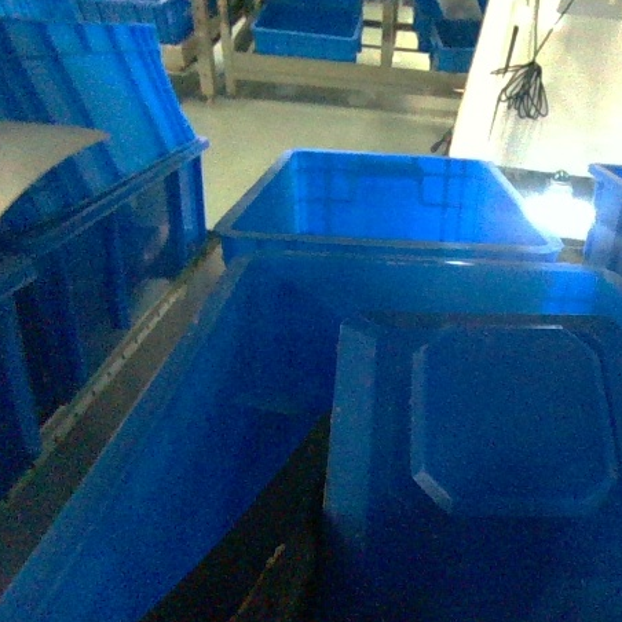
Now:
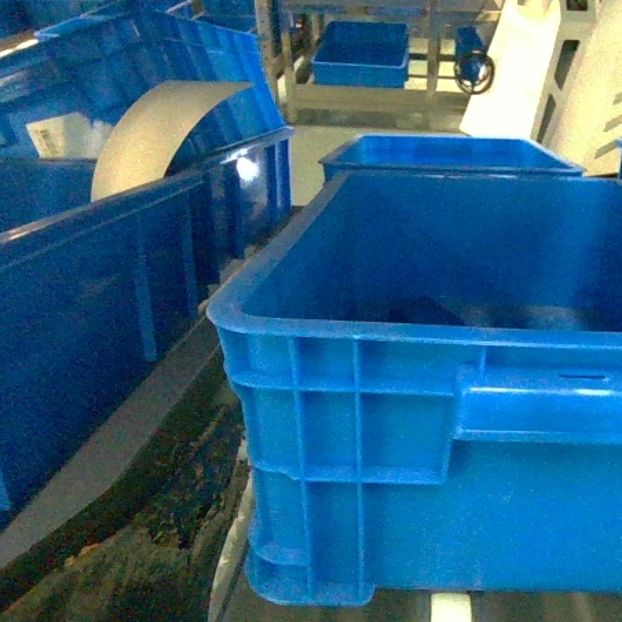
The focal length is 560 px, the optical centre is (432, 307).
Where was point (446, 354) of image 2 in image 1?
out of view
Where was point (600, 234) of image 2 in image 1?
hidden
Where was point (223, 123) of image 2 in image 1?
[88, 164]
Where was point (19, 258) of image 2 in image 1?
out of view
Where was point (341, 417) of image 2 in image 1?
out of view
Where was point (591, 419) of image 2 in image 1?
out of view
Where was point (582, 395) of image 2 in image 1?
out of view
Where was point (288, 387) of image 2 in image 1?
out of view
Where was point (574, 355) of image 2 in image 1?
out of view
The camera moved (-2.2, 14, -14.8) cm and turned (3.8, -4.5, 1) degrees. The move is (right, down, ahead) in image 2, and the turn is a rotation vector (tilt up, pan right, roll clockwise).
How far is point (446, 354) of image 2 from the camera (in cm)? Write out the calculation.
Same point in image 1: out of view, so can't triangulate
Depth ≈ 23.3 cm
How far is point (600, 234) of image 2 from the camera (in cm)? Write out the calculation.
Same point in image 1: hidden, so can't triangulate
Depth ≈ 64.0 cm
